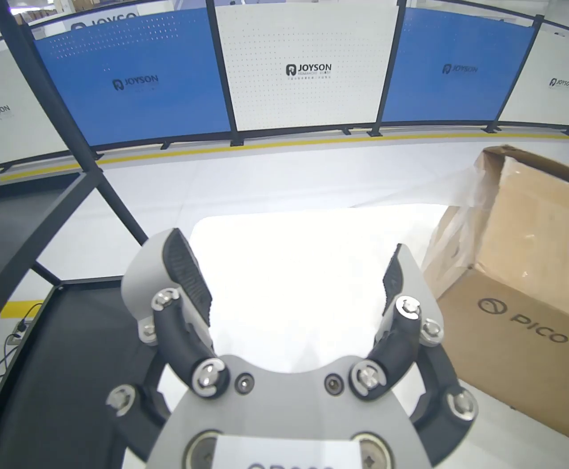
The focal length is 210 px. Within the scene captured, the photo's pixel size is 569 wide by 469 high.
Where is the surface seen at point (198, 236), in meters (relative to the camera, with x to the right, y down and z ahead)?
(-0.175, 0.003, 0.408)

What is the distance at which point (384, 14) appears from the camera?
1539 mm

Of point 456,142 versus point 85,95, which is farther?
point 456,142

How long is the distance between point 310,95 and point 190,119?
3.754 feet

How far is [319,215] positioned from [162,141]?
7.586ft

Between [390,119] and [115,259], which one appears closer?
[115,259]

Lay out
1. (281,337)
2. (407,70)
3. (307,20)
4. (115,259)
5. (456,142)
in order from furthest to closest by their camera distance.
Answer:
(456,142) → (407,70) → (307,20) → (115,259) → (281,337)

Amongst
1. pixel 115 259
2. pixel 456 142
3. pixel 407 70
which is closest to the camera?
pixel 115 259

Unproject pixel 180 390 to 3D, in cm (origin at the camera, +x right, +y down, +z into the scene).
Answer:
(-12.7, 18.2, 23.8)

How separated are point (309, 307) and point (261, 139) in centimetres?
223.6

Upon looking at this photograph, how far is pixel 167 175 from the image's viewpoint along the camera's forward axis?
1.815 metres

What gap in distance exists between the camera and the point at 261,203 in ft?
4.970

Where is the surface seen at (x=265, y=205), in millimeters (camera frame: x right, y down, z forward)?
(-161, -203, 1493)

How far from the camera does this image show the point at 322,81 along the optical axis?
186.4 centimetres

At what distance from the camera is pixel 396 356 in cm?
6.3

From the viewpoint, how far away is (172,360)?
6.3cm

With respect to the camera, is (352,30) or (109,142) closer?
(352,30)

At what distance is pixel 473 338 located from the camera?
0.597 feet

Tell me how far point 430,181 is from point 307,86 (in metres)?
1.340

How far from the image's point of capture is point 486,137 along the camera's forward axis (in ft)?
7.133

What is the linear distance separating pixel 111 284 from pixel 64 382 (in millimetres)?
259

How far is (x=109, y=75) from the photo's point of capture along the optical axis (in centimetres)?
162.0

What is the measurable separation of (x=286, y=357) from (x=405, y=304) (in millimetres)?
226
